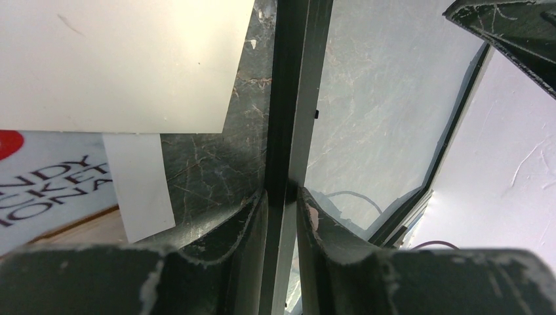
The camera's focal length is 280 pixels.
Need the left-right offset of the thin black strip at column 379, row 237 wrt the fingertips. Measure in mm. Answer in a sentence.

Centering the tool tip on the thin black strip at column 379, row 237 calls for a sideways translation of 144 millimeters to the right.

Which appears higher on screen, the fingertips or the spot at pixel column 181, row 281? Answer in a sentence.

In the frame, the fingertips appear higher than the spot at pixel column 181, row 281.

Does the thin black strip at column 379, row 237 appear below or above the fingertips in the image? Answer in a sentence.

The thin black strip at column 379, row 237 appears below the fingertips in the image.

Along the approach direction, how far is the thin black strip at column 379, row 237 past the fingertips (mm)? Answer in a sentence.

Ignoring sideways offset, the thin black strip at column 379, row 237 is ahead of the fingertips along the tool axis by 91 millimeters.

